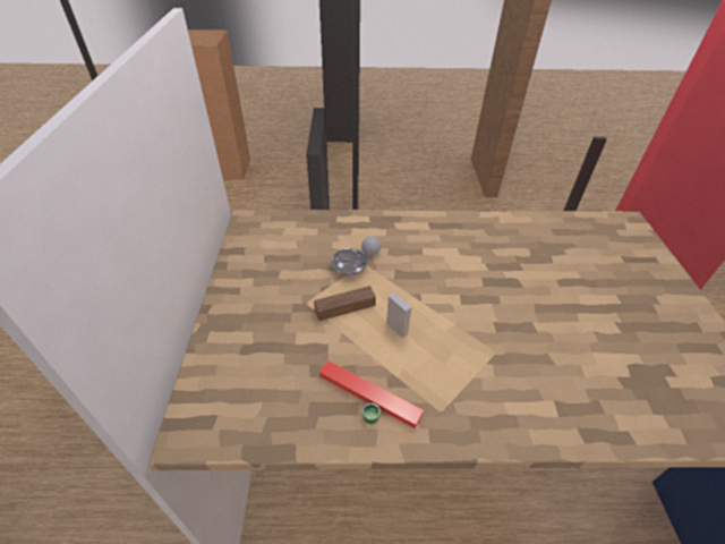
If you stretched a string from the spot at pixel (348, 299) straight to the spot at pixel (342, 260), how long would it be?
18 centimetres

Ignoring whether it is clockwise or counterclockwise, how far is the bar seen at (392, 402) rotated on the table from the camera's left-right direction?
31 deg

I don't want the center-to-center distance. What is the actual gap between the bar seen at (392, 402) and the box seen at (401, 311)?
16 centimetres

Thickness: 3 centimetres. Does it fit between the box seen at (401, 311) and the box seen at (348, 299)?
Yes

